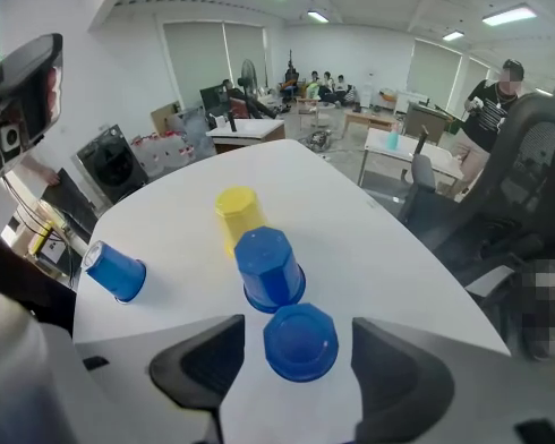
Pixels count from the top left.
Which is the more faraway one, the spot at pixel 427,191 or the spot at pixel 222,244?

the spot at pixel 427,191

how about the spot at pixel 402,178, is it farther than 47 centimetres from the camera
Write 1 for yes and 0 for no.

1

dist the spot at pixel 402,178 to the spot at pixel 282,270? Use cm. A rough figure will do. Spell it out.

one hundred fifty-one centimetres

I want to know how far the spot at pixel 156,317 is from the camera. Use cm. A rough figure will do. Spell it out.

eighteen centimetres

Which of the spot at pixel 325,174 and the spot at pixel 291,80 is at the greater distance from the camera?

the spot at pixel 291,80

